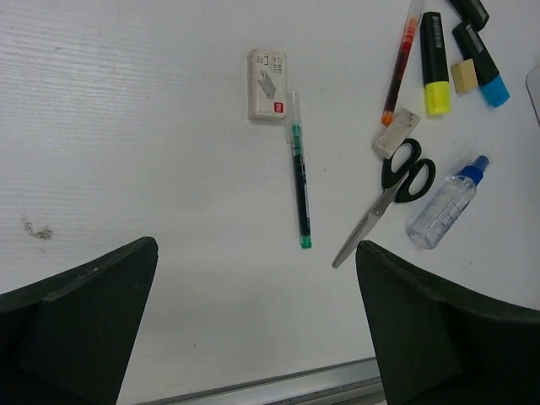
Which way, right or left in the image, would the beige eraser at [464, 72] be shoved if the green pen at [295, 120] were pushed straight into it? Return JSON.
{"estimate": "right"}
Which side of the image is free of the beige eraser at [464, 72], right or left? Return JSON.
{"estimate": "left"}
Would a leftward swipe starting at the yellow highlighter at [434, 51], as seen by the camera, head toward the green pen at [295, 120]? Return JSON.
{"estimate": "yes"}
